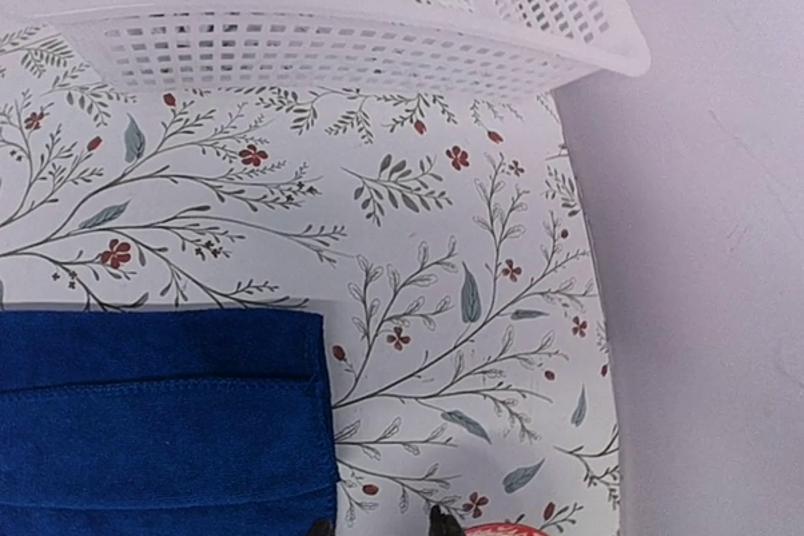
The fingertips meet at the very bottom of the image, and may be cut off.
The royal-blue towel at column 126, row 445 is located 14.7 cm from the end effector's fingertips.
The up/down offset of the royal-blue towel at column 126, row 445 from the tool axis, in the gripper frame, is 4.9 cm down.
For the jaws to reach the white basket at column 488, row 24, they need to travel 4.8 cm to the right, 12.5 cm up and 14.5 cm forward.
